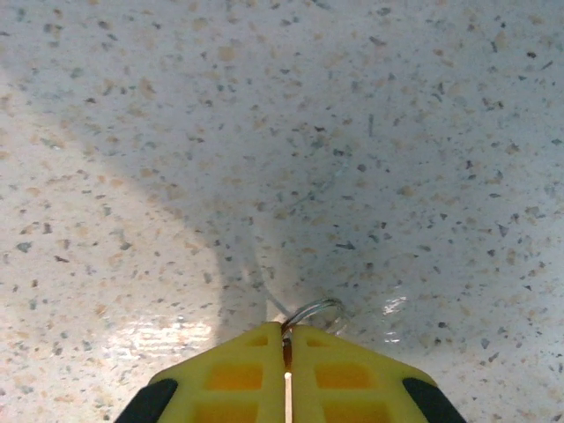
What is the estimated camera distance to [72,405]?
0.112m

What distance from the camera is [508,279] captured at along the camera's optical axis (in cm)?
9.9

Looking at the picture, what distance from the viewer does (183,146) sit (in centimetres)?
9.7

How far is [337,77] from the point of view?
0.093 meters

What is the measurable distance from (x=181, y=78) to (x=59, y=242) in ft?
0.201

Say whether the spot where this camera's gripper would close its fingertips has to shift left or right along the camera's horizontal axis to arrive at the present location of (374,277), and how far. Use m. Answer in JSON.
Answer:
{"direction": "right", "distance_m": 0.025}

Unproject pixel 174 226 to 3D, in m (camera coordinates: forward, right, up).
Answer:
(0.101, -0.032, -0.003)

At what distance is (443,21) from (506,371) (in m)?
0.103

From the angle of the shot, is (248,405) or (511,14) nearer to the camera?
(248,405)

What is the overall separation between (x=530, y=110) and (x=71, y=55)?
0.414 feet

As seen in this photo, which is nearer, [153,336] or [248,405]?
[248,405]

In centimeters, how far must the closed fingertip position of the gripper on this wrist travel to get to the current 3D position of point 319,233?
3.1

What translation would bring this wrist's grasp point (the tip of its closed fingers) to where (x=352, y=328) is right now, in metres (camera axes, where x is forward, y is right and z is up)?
(0.011, 0.020, 0.000)

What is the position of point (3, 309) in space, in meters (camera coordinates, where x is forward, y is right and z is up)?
(0.108, -0.088, -0.030)

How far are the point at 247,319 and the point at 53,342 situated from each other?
0.063m

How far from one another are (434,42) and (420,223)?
1.91 inches

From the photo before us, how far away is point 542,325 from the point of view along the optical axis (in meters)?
0.101

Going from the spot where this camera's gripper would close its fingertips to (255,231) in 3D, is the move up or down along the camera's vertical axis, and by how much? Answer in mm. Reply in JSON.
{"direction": "up", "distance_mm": 30}

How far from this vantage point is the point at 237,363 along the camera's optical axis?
7.1 cm

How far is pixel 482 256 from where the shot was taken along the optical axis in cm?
9.9

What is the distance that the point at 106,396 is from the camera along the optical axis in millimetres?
111

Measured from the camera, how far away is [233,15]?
0.091 metres

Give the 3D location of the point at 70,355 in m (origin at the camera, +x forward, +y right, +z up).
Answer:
(0.109, -0.068, -0.045)

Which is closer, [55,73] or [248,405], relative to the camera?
[248,405]
